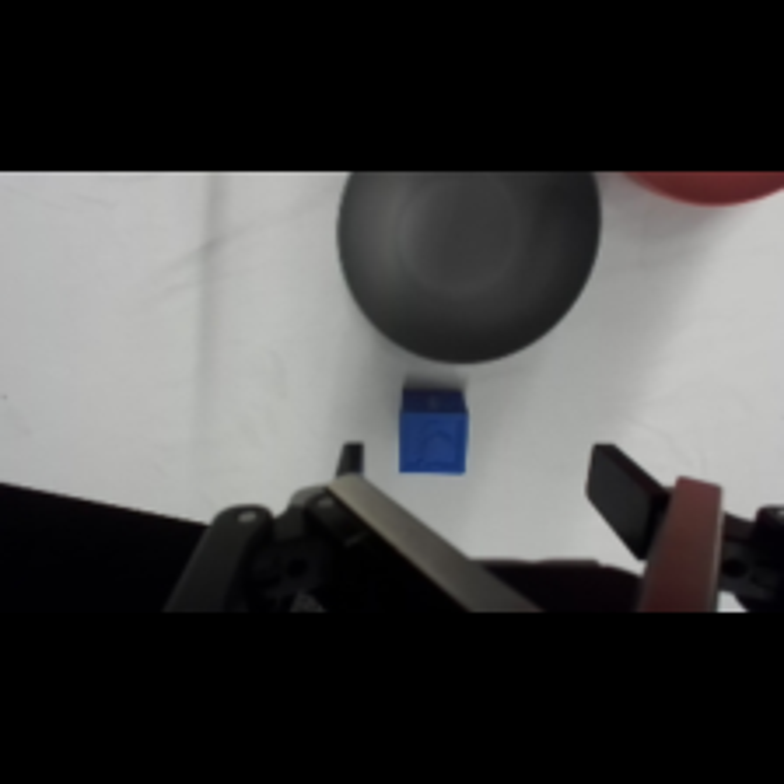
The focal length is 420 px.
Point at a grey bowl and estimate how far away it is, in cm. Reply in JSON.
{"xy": [470, 264], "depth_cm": 34.5}
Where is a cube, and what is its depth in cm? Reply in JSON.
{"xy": [432, 432], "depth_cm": 35.1}
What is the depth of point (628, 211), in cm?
33.0
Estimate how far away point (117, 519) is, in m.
0.459
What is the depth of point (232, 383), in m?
0.396
